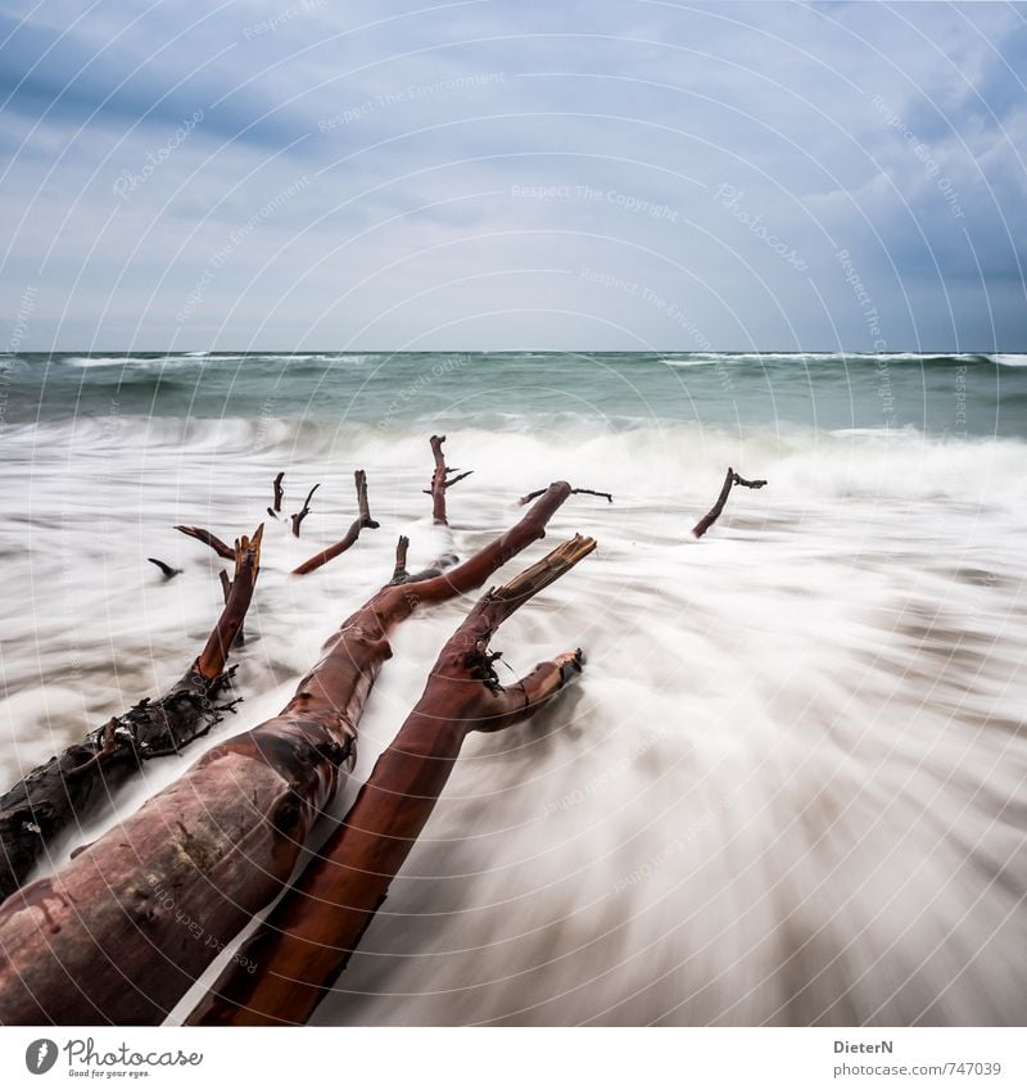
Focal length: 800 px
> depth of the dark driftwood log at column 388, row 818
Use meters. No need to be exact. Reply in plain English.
The estimated depth of the dark driftwood log at column 388, row 818 from the camera is 1.8 metres.
